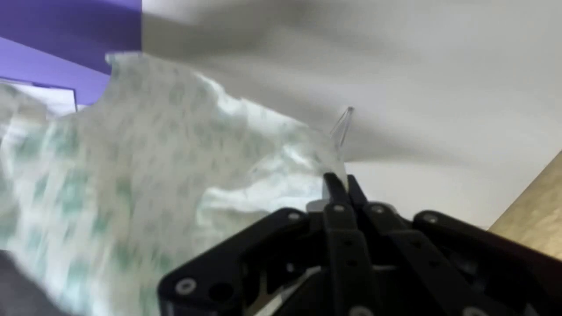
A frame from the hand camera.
| depth order point (210, 74) vs point (413, 166) - farther | Point (413, 166). |
| measured depth of point (340, 50) | 18.6 in. |
| point (483, 70) vs point (100, 80) nearer | Point (100, 80). |
| Euclidean distance point (382, 221) to point (210, 74) | 15.5 in. |
| point (382, 221) distance from lens | 4.7 in. |
| lens-to-point (63, 106) distance | 17.5 in. |
| dist point (413, 166) to point (340, 50) | 11.9 in. |
